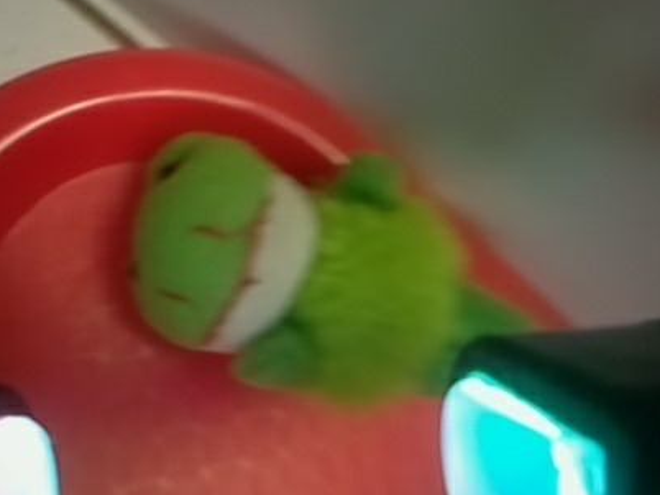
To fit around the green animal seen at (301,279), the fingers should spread 0.040 meters.
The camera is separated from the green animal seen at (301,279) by 0.087 meters.
